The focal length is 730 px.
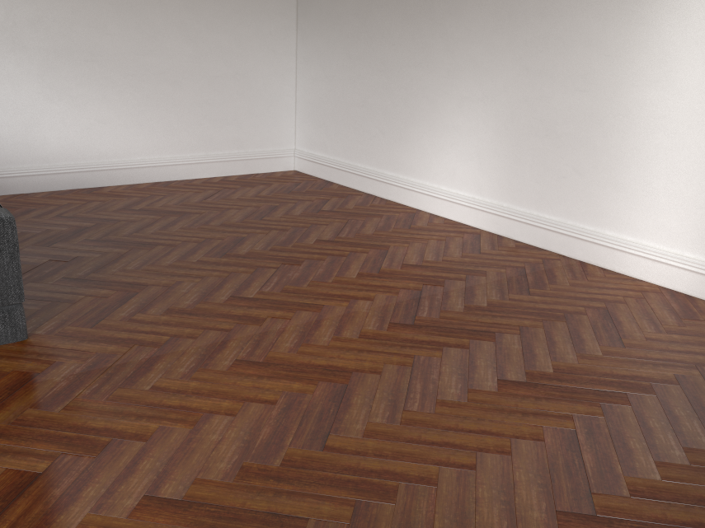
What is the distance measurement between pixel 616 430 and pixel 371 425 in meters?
1.01

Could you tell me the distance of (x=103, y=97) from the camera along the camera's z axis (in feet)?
22.9

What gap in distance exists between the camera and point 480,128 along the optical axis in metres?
6.00

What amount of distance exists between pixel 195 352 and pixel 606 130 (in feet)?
10.5

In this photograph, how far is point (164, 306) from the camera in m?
4.15

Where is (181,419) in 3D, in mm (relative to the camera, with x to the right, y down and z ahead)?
(-694, 634, 2952)

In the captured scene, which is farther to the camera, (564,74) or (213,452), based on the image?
(564,74)

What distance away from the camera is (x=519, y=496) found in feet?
8.36

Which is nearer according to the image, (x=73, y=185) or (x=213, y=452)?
(x=213, y=452)

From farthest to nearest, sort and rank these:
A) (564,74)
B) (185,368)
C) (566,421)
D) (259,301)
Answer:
(564,74) → (259,301) → (185,368) → (566,421)

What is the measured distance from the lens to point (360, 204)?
6.83 meters

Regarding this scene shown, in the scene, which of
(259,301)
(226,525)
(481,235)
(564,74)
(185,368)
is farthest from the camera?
(481,235)

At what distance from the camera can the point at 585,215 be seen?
5.28 metres

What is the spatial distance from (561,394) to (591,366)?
39cm

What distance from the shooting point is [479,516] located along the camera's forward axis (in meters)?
2.43

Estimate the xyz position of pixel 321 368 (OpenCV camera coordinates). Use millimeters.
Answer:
(-145, 497, 3457)

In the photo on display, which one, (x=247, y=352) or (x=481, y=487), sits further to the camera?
(x=247, y=352)

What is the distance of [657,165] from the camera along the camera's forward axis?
478 cm

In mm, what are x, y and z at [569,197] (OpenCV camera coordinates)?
(1585, -487, 5379)

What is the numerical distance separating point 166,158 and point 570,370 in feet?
17.0

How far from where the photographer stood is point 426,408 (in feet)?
10.3

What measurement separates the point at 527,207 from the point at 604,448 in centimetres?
309

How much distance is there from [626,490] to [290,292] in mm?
2385
